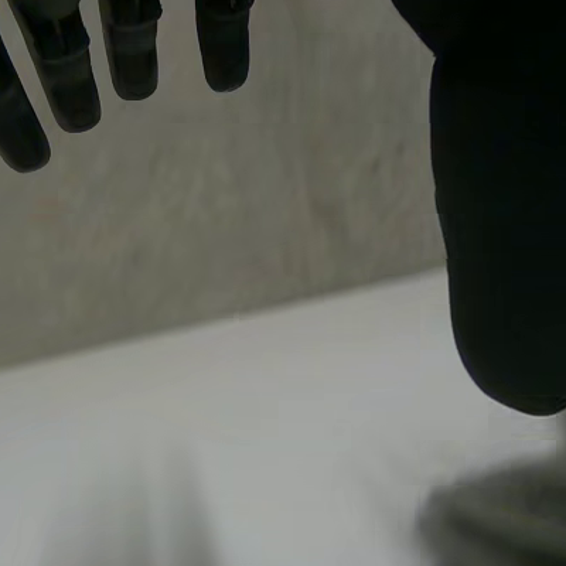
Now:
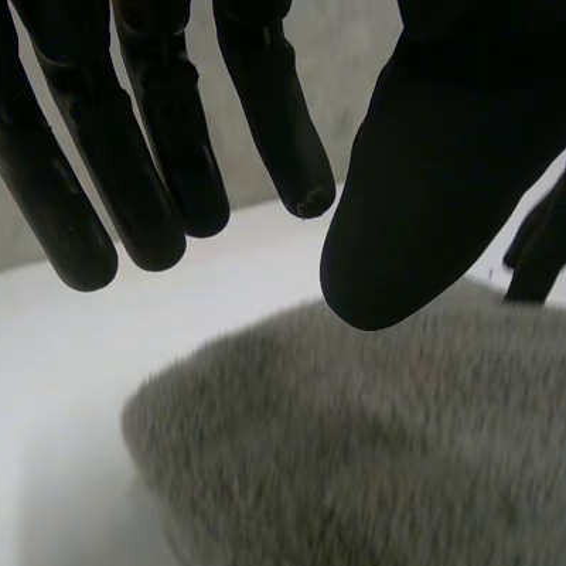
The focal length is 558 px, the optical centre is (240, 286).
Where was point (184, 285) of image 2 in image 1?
[326, 369]
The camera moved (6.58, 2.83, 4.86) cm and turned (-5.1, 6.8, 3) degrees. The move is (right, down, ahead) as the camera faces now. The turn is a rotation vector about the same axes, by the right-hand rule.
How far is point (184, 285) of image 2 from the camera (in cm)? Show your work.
In image 1: (326, 369)
Lens distortion: small
Corrected for the turn = (326, 369) rotated by (5.1, -6.8, -3) degrees = (261, 315)
Disparity in x = 261 − 184 = 77 px
Pixels from centre = 261 − 240 = 21 px
Depth = (focal length × move right − pixels from centre × move ahead) ÷ disparity = (558 × 6.58 − 21 × 4.86) ÷ 77 = (3671.64 − 102.06) ÷ 77 = 3569.58 ÷ 77 = 46.4 cm
